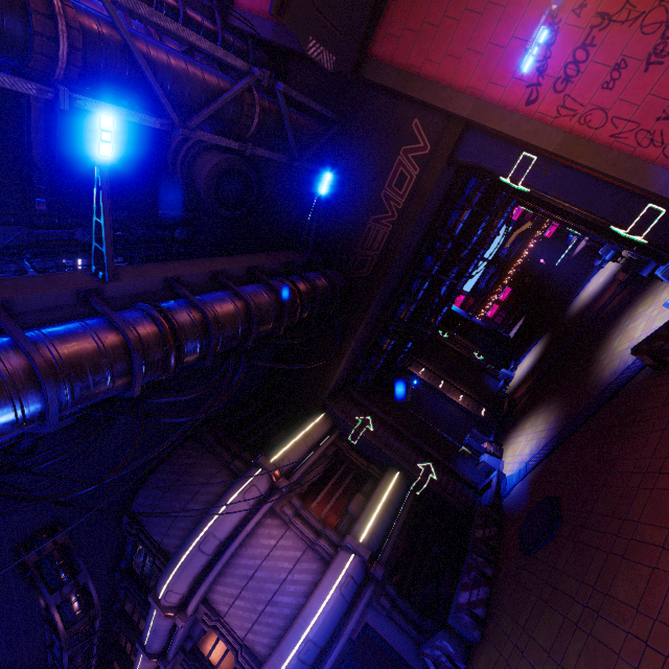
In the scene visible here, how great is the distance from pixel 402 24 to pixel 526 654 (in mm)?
17123

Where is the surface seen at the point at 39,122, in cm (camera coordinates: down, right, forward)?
(-1793, -2501, 2833)

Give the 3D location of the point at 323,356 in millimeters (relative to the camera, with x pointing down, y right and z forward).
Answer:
(1119, -547, 16656)

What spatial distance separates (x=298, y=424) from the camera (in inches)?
701

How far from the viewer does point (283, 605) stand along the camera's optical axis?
38.5 feet

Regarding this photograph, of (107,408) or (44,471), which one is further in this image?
(44,471)

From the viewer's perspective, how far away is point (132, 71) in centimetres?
713

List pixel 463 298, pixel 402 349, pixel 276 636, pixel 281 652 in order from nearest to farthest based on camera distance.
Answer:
pixel 281 652
pixel 276 636
pixel 402 349
pixel 463 298

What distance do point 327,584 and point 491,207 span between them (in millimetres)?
17013

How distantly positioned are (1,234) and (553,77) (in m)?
18.9

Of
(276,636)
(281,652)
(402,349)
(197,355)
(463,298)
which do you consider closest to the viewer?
(197,355)

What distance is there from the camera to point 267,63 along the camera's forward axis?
13.4m

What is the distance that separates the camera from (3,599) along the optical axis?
11141 mm

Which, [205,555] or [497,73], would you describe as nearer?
[497,73]

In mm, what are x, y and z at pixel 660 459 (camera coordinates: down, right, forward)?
(3093, 8061, 8281)

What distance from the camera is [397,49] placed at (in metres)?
9.91

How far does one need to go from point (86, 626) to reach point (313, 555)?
781 centimetres

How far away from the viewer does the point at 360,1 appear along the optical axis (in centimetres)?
910

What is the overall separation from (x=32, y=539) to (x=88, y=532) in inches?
107

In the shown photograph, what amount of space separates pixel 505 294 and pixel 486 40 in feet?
178

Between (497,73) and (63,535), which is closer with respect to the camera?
(497,73)

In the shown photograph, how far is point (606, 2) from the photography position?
7633mm

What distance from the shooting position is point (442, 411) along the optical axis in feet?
73.4
